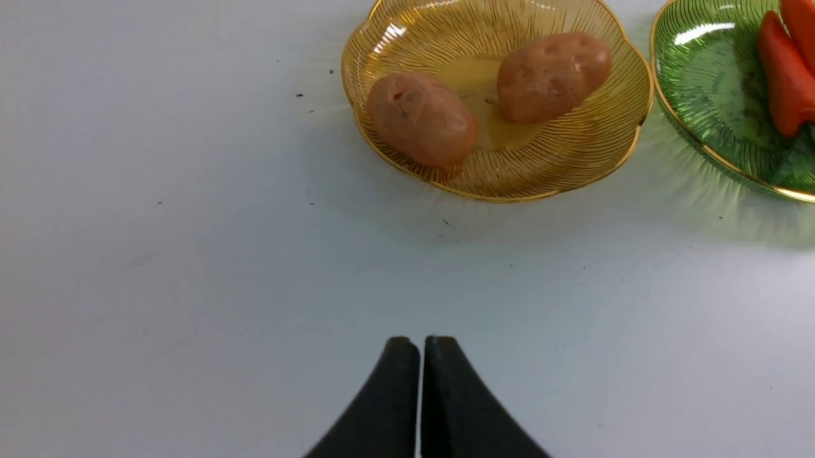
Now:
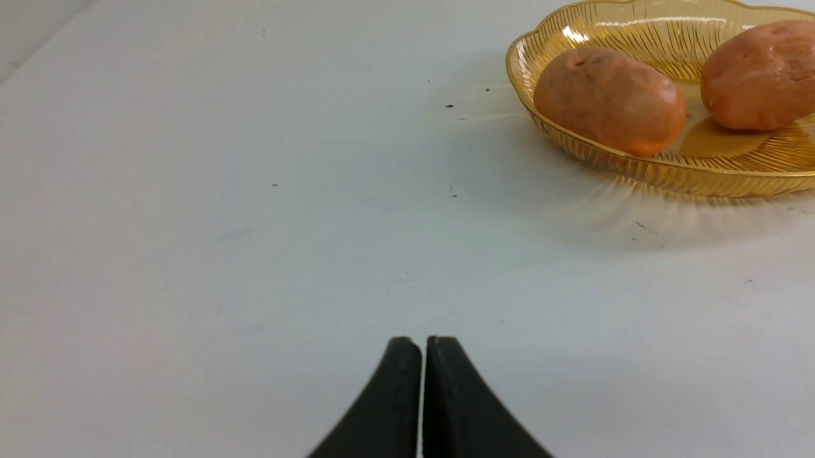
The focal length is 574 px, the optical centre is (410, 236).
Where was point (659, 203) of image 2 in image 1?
[460, 201]
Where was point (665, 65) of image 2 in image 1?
[479, 37]
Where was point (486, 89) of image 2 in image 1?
[330, 71]
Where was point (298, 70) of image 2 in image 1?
[151, 49]
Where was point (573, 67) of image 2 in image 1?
[392, 100]
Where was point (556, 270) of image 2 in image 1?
[386, 269]
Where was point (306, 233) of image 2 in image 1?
[196, 253]
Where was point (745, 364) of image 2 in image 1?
[498, 332]
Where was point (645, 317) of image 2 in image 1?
[442, 303]
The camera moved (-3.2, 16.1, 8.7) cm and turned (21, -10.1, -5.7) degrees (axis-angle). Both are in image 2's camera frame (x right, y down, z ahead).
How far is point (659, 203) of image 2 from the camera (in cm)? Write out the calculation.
In image 1: (460, 201)
Lens distortion: small
Corrected for the turn = (460, 201) rotated by (-21, 10.1, 5.7) degrees = (563, 431)
Disparity in y = 431 - 203 = 228 px
Pixels from centre = 431 - 236 = 195 px
Depth = (focal length * move down - pixels from centre * move ahead) / disparity = (574 * 16.1 - 195 * 8.7) / 228 = (9241.4 - 1696.5) / 228 = 7544.9 / 228 = 33.1 cm
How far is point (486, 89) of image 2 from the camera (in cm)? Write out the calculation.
In image 1: (330, 71)
Lens distortion: small
Corrected for the turn = (330, 71) rotated by (-21, 10.1, 5.7) degrees = (439, 285)
Disparity in y = 285 - 89 = 196 px
Pixels from centre = 285 - 236 = 49 px
Depth = (focal length * move down - pixels from centre * move ahead) / disparity = (574 * 16.1 - 49 * 8.7) / 196 = (9241.4 - 426.3) / 196 = 8815.1 / 196 = 45.0 cm
